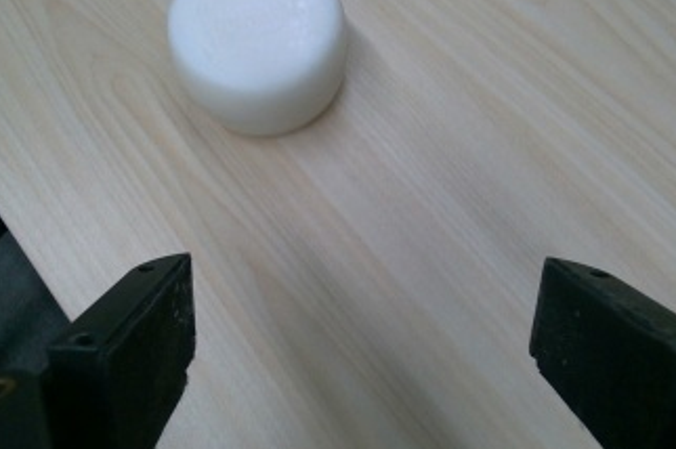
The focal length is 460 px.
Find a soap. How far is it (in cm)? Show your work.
Pixel: (257, 57)
Opposite edges: (177, 65), (343, 65)
Span in the image = 343 - 177 = 166 px
True span ≈ 5.9 cm
Depth = focal length * true span / span in the image = 460 * 5.9 / 166 = 16.3 cm
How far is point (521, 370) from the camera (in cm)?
16.3
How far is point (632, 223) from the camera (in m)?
0.173
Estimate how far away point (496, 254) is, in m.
0.173
